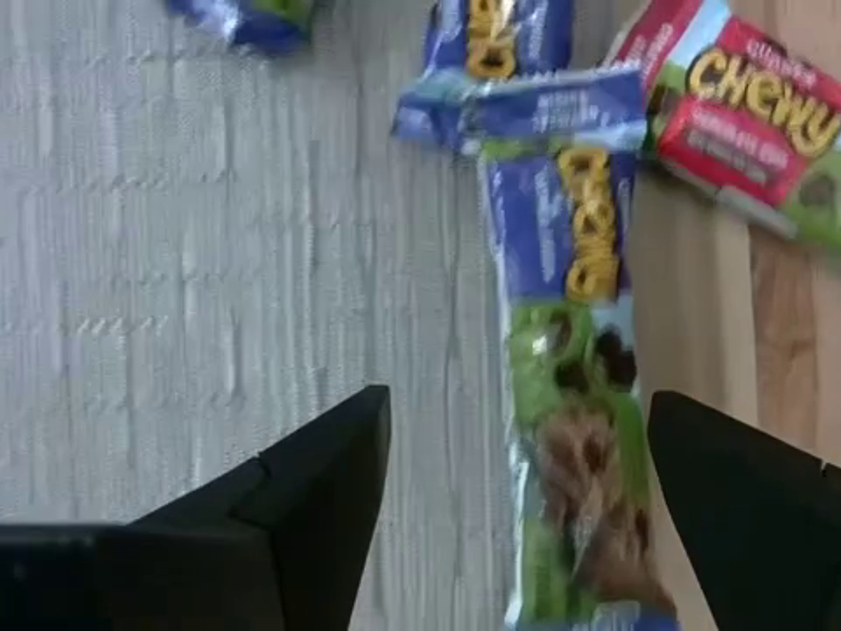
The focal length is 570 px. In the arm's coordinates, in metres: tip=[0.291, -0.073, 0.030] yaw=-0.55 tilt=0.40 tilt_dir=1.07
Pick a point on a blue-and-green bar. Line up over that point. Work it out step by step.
Blue-and-green bar: at (573, 333)
Going straight down, the gripper lands at: (531, 416)
Offset right in the image ≈ 0.008 m
Offset up in the image ≈ 0.017 m
Image right, in the arm's axes = (cos(yaw), sin(yaw)) = (cos(-0.55), sin(-0.55)) = (0.853, -0.523)
Image up, in the arm's axes = (-sin(yaw), cos(yaw)) = (0.523, 0.853)
Move = offset right × image right + offset up × image up = 0.008 × (0.853, -0.523) + 0.017 × (0.523, 0.853) = (0.016, 0.010) m
Target = tip + move = (0.291, -0.073) + (0.016, 0.010) = (0.307, -0.063) m
Length of the move = √(0.016² + 0.010²) = 0.019 m
Lined up before moving (within 0.02 m)? 0.019 < 0.02, so yes
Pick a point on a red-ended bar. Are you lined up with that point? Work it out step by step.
Red-ended bar: at (827, 176)
Going straight down, the gripper lands at: (531, 416)
Offset right in the image ≈ 0.065 m
Offset up in the image ≈ 0.051 m
Image right, in the arm's axes = (cos(yaw), sin(yaw)) = (cos(-0.55), sin(-0.55)) = (0.853, -0.523)
Image up, in the arm's axes = (-sin(yaw), cos(yaw)) = (0.523, 0.853)
Move = offset right × image right + offset up × image up = 0.065 × (0.853, -0.523) + 0.051 × (0.523, 0.853) = (0.082, 0.010) m
Target = tip + move = (0.291, -0.073) + (0.082, 0.010) = (0.373, -0.063) m
Length of the move = √(0.082² + 0.010²) = 0.083 m
Lined up (within 0.02 m)? 0.083 ≥ 0.02, so no
